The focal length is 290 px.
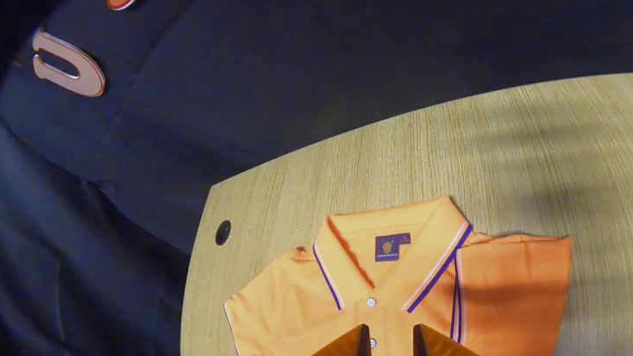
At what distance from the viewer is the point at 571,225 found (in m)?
0.156

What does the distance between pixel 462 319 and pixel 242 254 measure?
0.352 meters

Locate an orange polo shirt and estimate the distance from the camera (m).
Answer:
[380,298], 0.230 m

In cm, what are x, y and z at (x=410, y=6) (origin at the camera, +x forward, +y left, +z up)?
(20.1, -7.1, 18.2)

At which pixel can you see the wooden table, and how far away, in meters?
(607, 151), 0.155 meters

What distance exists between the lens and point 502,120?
0.834 ft

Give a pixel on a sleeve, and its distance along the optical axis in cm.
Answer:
(250, 329), 33.2 cm

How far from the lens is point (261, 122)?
1.393ft

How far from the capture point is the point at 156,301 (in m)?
0.762

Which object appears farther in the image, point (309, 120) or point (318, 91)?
point (309, 120)

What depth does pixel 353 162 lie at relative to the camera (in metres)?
0.370

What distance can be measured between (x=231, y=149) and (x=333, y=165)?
22.1 centimetres

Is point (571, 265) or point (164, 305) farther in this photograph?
point (164, 305)

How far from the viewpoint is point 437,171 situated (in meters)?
0.278

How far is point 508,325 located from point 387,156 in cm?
25.4

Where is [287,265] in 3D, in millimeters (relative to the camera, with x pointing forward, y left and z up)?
(324, 38, -118)

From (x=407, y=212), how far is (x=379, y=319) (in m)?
0.121

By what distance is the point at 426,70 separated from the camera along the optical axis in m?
0.277

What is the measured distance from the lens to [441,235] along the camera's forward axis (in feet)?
0.727

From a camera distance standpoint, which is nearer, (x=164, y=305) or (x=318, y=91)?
(x=318, y=91)
